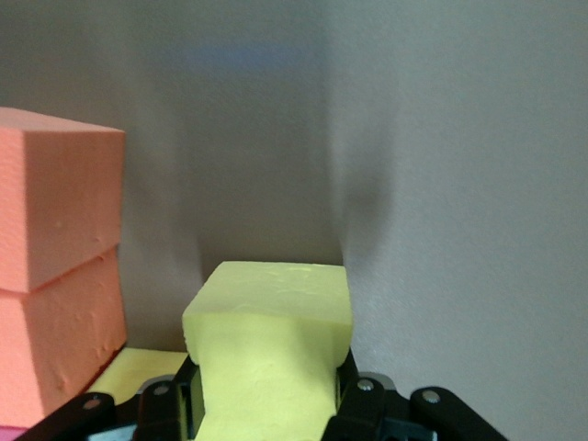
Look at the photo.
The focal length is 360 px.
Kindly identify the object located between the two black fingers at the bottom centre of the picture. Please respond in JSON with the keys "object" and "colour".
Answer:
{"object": "block", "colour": "yellow"}
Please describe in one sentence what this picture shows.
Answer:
A black gripper is positioned around a pale yellow block, with orange-pink blocks stacked on the left and a plain grey surface in the background.
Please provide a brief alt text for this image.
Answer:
Gripper at a yellow block beside stacked orange-pink blocks
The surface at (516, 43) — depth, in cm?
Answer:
15.2cm, roughly.
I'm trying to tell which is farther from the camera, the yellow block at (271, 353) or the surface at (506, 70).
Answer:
The surface at (506, 70) lies farther out.
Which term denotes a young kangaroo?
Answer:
A joey
